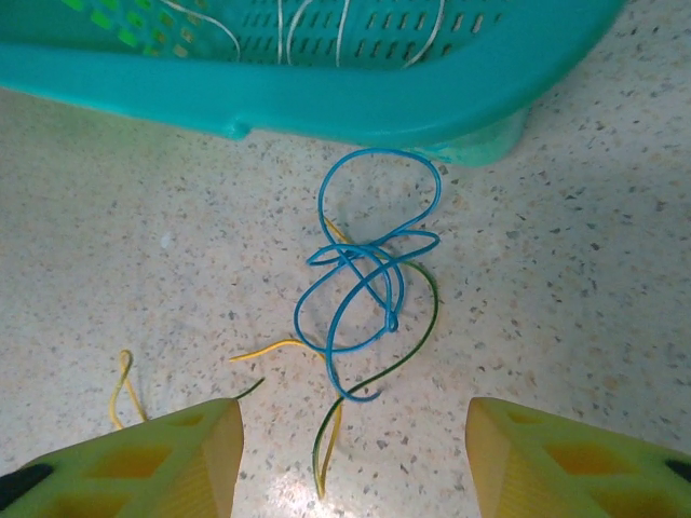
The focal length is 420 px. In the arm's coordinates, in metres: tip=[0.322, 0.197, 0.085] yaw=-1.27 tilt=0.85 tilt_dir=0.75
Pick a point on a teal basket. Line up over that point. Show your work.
Teal basket: pixel (135, 58)
Where the gripper would land: (442, 405)
Offset right in the image ≈ -0.046 m
Offset up in the image ≈ 0.090 m
Image right, in the arm's axes = (cos(yaw), sin(yaw)) = (cos(-1.27), sin(-1.27)) = (0.296, -0.955)
Image up, in the arm's axes = (-sin(yaw), cos(yaw)) = (0.955, 0.296)
Move = offset right × image right + offset up × image up = -0.046 × (0.296, -0.955) + 0.090 × (0.955, 0.296) = (0.072, 0.071) m
Target = tip + move = (0.322, 0.197) + (0.072, 0.071) = (0.394, 0.268) m
Distance to move = √(0.072² + 0.071²) = 0.101 m
Lined up to begin with (within 0.02 m)? 0.101 ≥ 0.02, so no
